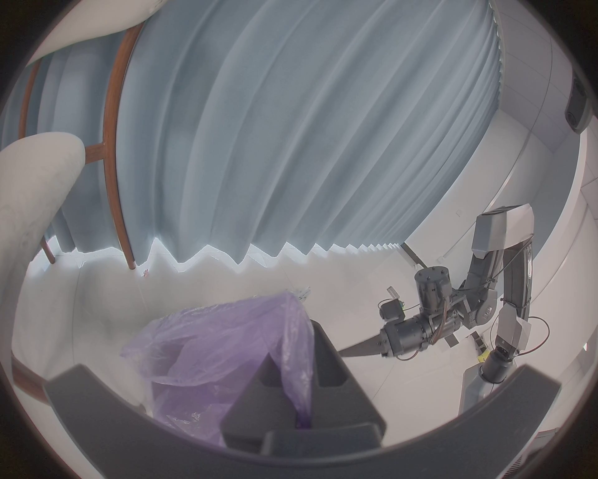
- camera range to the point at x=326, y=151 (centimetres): 47.0
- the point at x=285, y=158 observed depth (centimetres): 38.9
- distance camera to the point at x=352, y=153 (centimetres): 58.1
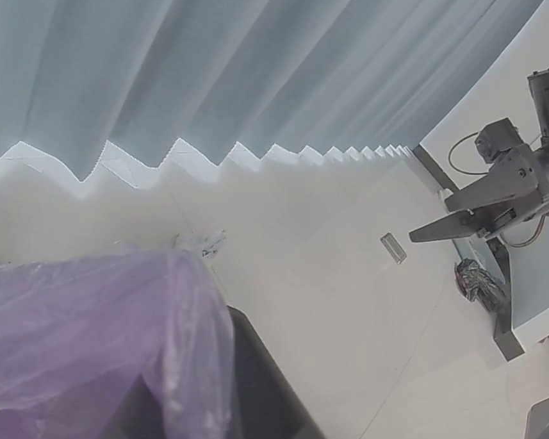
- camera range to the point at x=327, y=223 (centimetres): 108.8
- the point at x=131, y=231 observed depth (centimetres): 61.5
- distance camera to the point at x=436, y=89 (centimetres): 154.7
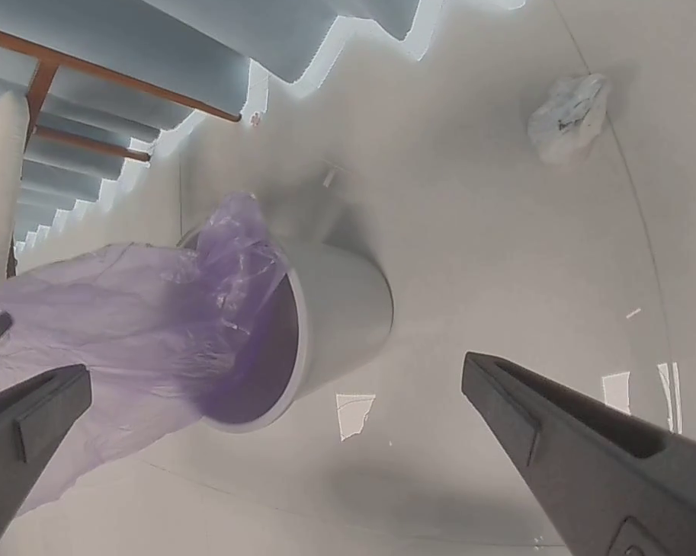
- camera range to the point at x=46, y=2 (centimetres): 34.7
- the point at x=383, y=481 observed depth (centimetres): 57.3
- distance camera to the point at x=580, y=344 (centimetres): 44.6
